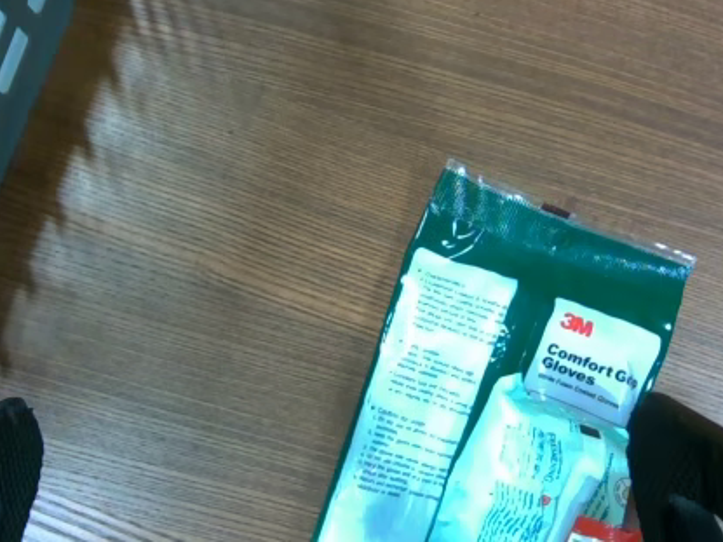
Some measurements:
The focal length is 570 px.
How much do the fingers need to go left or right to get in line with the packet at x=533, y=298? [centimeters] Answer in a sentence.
Laterally, the packet at x=533, y=298 lies away from the gripper tips by 9.6 cm to the right.
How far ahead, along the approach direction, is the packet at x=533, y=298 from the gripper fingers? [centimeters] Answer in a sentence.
Projected onto the approach axis, the distance from the fingertips to the packet at x=533, y=298 comes to 16.0 cm.
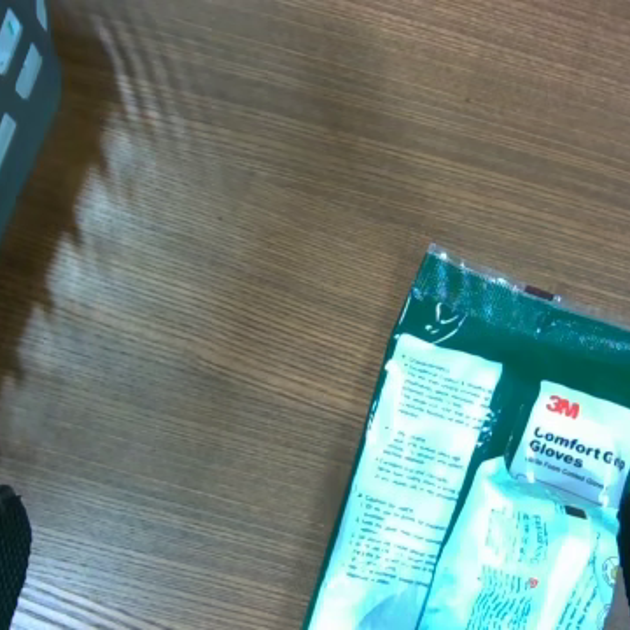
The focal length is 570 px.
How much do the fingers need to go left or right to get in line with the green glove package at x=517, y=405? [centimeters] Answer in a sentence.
Laterally, the green glove package at x=517, y=405 lies away from the gripper tips by 9.2 cm to the right.
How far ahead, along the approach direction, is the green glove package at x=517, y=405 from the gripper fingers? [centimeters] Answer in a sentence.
Projected onto the approach axis, the distance from the fingertips to the green glove package at x=517, y=405 comes to 15.5 cm.
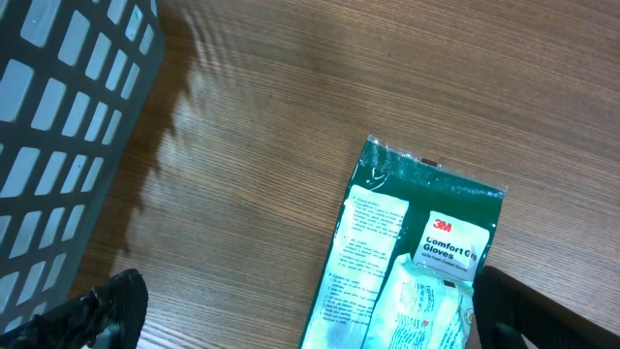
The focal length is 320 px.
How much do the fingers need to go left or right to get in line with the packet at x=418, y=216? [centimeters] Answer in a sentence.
Laterally, the packet at x=418, y=216 lies away from the gripper tips by 9.4 cm to the right.
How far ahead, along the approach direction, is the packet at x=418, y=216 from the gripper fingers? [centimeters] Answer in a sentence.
Projected onto the approach axis, the distance from the fingertips to the packet at x=418, y=216 comes to 15.9 cm.
